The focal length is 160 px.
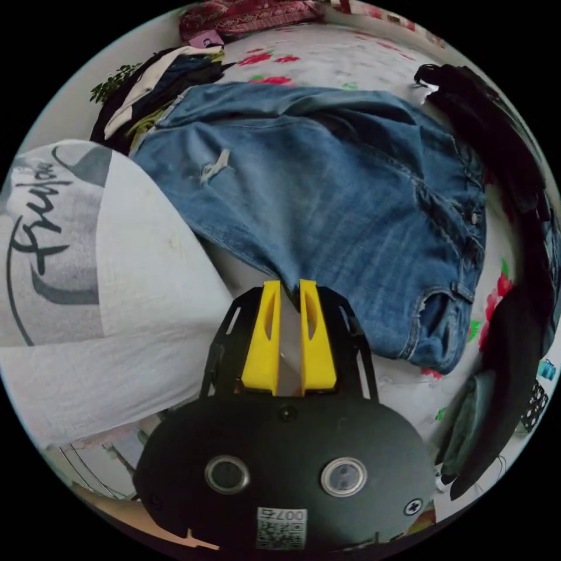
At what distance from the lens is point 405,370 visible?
0.185 metres

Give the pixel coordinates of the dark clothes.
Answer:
(533, 257)

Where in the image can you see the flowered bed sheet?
(350, 58)

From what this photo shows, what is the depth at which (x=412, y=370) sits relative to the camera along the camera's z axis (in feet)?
0.596

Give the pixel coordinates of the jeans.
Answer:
(327, 204)
